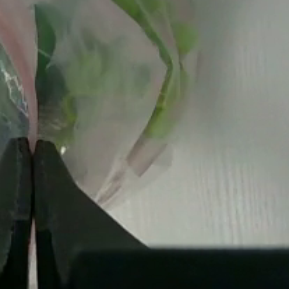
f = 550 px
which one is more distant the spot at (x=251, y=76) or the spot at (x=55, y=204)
The spot at (x=251, y=76) sits farther back.
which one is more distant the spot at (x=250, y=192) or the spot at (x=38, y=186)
The spot at (x=250, y=192) sits farther back.
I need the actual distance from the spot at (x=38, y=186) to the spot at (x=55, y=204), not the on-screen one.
It's about 1.2 cm.
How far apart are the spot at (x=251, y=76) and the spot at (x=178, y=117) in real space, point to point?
It's about 5.3 cm.
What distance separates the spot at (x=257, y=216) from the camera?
Roughly 38.3 cm from the viewpoint.
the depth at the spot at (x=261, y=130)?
I'd estimate 36.9 cm.
